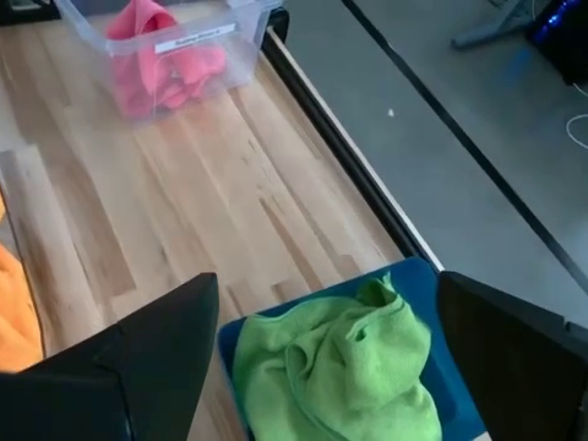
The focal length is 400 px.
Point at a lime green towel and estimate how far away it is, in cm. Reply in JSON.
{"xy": [330, 359], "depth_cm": 37.2}
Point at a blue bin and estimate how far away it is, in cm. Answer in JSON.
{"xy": [414, 277], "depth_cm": 45.4}
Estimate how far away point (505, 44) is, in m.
2.465
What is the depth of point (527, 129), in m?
2.107
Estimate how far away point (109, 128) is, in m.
0.530
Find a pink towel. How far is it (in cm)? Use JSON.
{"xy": [158, 79], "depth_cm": 49.1}
